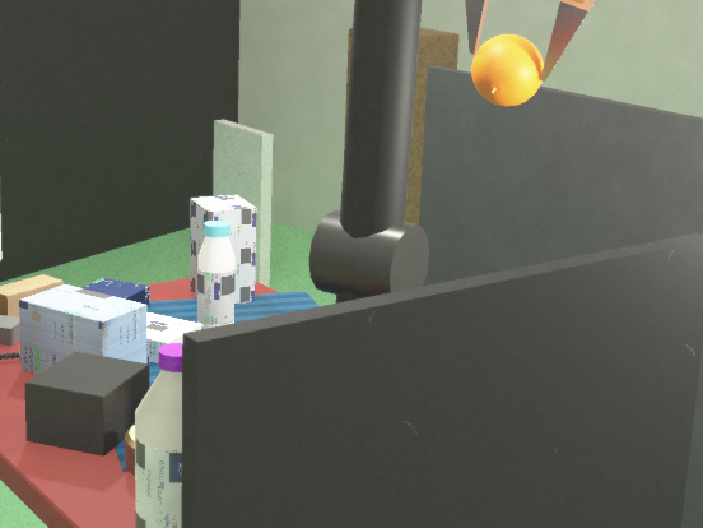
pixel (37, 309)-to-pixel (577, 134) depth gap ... 0.34 m.
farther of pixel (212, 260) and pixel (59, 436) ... Pixel (212, 260).
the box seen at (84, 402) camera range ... 1.18 m.
